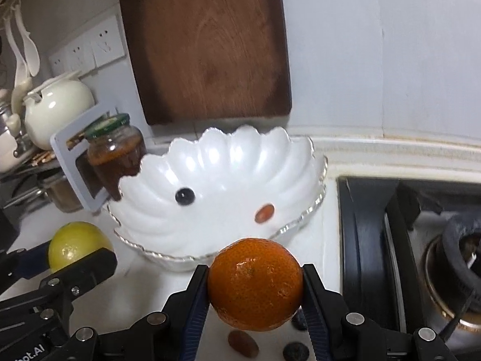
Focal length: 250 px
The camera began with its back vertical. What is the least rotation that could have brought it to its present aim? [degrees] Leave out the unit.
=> 32
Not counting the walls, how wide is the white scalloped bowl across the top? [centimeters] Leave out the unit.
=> 26.6
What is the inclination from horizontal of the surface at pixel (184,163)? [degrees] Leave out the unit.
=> 50
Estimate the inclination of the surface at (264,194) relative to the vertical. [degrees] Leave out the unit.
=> 88
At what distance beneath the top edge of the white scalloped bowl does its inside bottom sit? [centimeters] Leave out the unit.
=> 6.0
